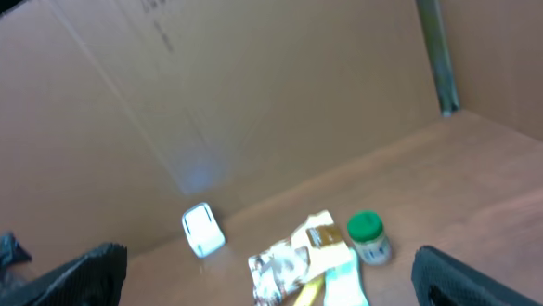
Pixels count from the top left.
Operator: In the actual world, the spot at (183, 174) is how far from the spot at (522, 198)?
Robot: Approximately 81 cm.
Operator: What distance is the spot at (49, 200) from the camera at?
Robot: Approximately 93 cm.
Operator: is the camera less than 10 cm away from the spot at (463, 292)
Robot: Yes.
